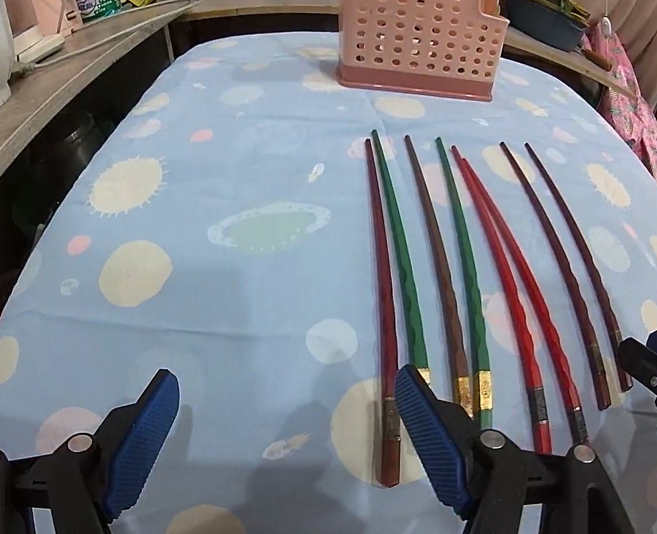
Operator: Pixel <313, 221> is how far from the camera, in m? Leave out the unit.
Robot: 0.211
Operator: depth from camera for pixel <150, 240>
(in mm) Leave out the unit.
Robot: 196
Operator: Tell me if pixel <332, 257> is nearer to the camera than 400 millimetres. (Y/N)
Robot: Y.
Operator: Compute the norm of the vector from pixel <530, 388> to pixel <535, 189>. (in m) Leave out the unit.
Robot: 0.174
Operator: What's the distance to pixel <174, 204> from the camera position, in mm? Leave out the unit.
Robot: 216
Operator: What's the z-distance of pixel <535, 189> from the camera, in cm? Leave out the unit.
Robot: 25.1
